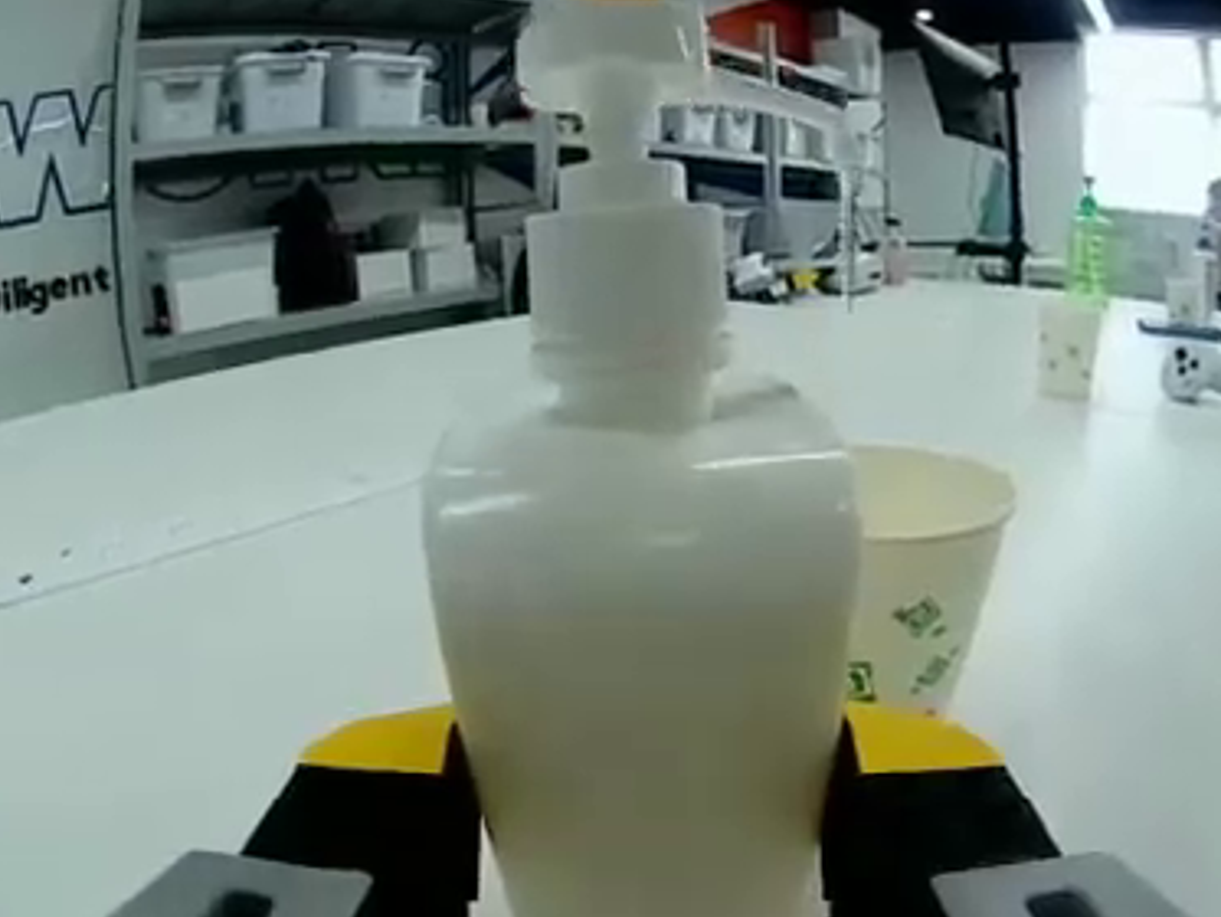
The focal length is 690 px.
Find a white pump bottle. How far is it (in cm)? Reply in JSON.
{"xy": [643, 538], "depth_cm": 8.2}
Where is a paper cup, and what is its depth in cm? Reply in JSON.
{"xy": [934, 505], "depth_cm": 19.4}
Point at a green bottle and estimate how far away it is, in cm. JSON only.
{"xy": [1091, 227], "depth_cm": 112.2}
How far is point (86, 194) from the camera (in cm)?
187.8
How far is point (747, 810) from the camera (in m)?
0.09
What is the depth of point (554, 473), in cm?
8.5
